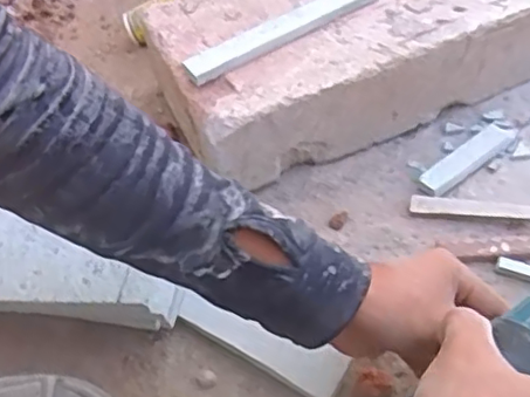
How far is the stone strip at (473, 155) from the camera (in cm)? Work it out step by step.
Edges: (426, 191), (509, 129)
True size ≈ 9.4 cm
Size in pixels = sqrt((509 - 426)^2 + (191 - 129)^2) = 104 px
Focal length ≈ 680 px
Distance from the camera = focal length * true size / size in pixels = 680 * 9.4 / 104 = 61.5 cm
